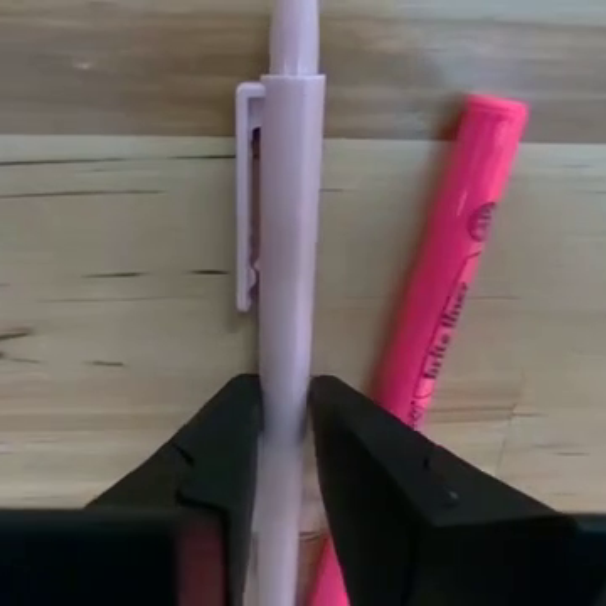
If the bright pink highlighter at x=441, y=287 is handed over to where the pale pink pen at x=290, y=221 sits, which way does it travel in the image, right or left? left
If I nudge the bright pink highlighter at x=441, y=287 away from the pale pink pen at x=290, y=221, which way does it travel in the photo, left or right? right
